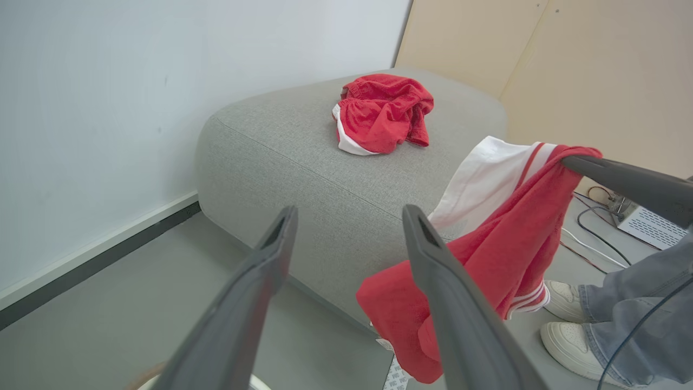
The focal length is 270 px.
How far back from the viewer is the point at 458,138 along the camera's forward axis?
1.851 feet

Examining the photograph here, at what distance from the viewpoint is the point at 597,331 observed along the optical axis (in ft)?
1.840

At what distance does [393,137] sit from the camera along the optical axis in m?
0.430

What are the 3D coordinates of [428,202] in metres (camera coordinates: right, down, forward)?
(0.123, -0.007, 0.395)

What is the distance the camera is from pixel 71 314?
1.456 feet

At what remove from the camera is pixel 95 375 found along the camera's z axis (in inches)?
15.41

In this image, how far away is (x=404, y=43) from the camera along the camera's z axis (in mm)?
1373

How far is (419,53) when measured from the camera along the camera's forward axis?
4.464 feet

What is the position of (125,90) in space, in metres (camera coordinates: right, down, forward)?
(-0.380, -0.200, 0.432)

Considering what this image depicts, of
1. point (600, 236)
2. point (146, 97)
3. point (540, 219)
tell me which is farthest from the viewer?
point (600, 236)

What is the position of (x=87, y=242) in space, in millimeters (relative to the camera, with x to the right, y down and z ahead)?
(-498, 70, 478)

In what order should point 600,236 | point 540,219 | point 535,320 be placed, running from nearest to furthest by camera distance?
point 540,219
point 535,320
point 600,236

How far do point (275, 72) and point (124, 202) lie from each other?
0.493m

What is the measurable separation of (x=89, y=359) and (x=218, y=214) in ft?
1.041

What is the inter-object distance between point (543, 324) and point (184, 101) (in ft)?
3.237

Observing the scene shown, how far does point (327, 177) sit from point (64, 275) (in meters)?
0.526

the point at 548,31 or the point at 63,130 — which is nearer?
the point at 63,130

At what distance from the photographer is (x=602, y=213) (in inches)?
46.08

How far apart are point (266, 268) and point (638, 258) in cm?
146.1

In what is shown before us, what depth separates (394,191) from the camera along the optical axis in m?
0.402

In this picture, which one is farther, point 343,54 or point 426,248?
point 343,54

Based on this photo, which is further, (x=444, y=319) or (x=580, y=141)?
(x=580, y=141)

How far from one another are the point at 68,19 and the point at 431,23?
4.615 ft
